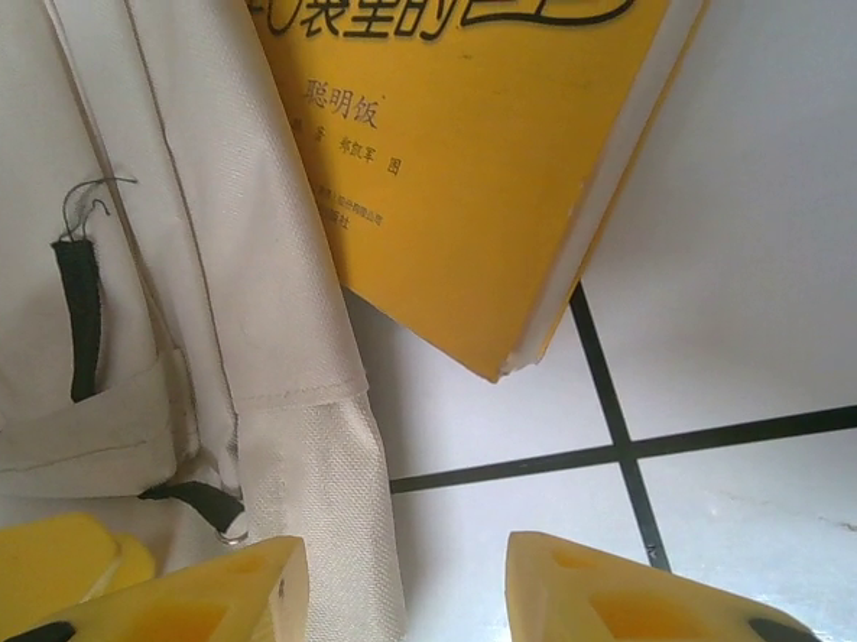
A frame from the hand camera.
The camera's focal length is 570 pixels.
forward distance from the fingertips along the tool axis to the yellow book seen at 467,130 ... 5.3 centimetres
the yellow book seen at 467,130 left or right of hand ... Right
